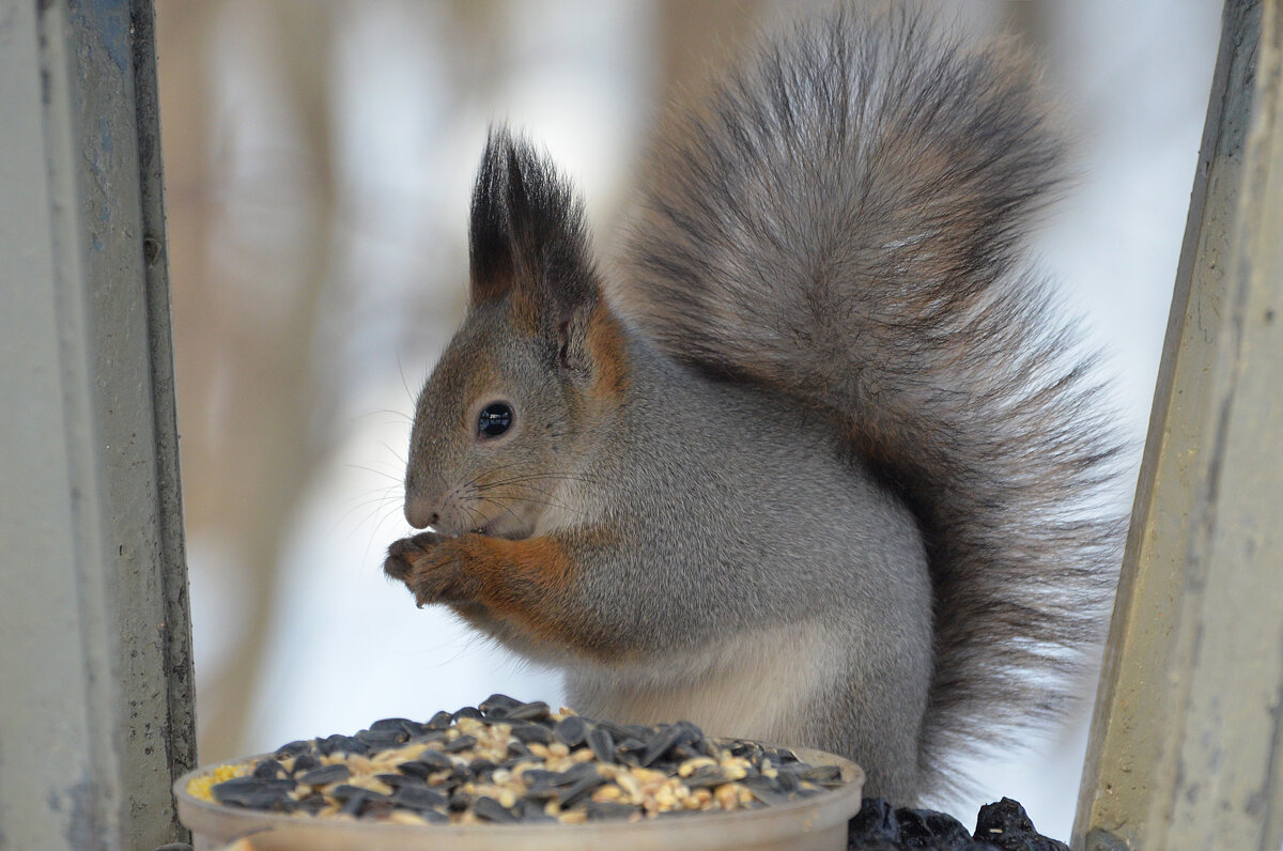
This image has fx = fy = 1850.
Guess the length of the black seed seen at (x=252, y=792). Approximately 0.5 inches.
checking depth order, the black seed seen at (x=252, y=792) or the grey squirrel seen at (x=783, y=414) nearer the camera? Going with the black seed.
